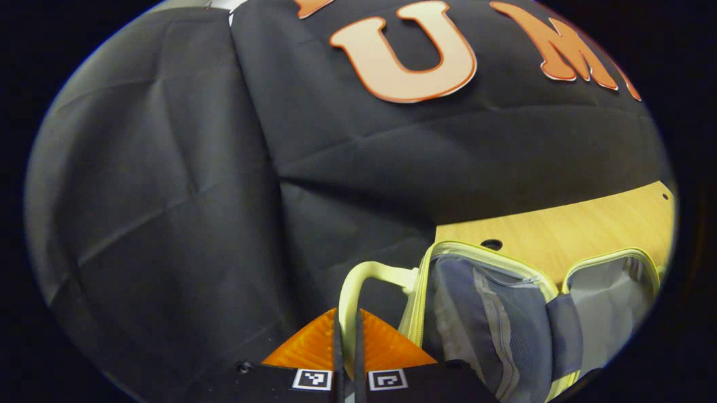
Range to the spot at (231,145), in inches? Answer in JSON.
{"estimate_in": 19.3}
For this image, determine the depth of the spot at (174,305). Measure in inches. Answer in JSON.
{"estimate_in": 12.3}
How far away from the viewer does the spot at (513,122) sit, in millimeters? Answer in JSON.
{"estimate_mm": 397}
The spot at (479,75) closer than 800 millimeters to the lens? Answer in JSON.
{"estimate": true}
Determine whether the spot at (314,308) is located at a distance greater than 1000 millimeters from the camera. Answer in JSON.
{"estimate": false}
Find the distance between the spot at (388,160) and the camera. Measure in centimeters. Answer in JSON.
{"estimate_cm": 55.6}
